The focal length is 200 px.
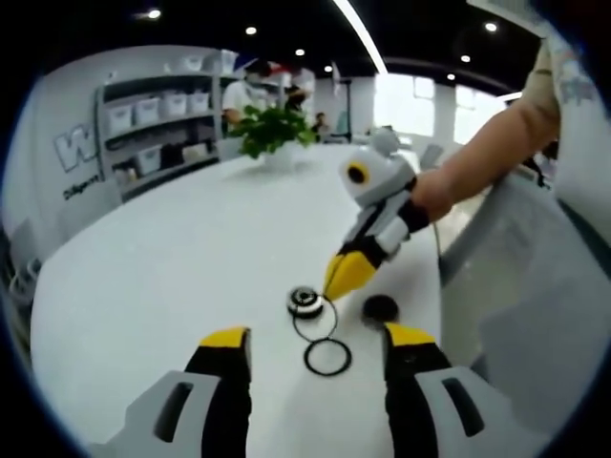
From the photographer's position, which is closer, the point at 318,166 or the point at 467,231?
the point at 467,231

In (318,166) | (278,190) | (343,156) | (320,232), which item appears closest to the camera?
(320,232)

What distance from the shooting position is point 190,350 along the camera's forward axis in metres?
0.172

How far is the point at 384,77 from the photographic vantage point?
3608mm

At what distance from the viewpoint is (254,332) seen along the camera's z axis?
0.666 feet

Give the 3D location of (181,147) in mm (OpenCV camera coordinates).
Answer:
(-1468, -985, 1787)

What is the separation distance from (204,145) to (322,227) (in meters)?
2.485

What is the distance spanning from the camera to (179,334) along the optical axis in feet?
0.619

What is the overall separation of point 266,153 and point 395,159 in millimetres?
702

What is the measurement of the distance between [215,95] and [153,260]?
238.6cm

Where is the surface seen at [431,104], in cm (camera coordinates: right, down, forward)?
(282.4, -310.2, 347.2)

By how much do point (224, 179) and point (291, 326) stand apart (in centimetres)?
74.4

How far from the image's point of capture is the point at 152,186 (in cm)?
179.7

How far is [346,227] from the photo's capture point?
15.72 inches

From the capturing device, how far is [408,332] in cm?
9.0

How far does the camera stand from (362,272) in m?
0.171

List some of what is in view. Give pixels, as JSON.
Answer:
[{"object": "held ring", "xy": [315, 320]}, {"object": "flat ring", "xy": [326, 358]}]

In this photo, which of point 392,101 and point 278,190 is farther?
point 392,101
